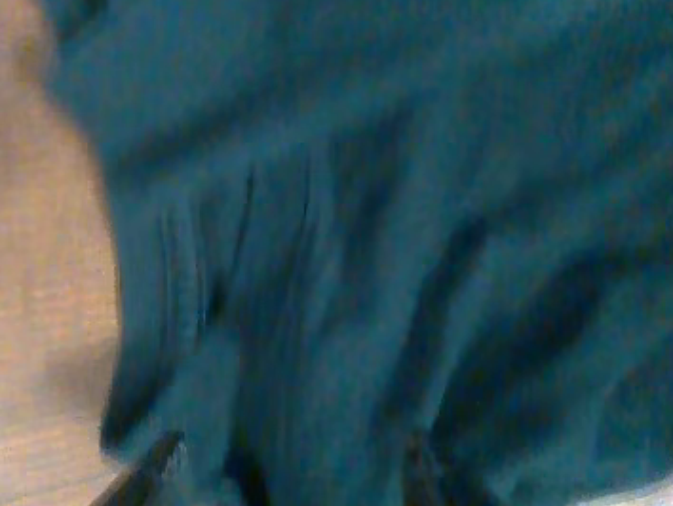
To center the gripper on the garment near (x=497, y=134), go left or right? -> right
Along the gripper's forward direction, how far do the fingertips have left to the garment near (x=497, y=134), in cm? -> 12.4
